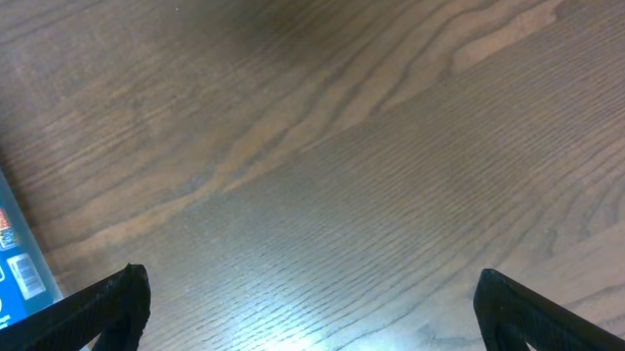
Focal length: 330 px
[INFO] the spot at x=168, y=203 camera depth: 27.8 centimeters
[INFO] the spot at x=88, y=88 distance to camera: 27.4 centimeters
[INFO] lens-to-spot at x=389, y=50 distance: 28.0 centimeters
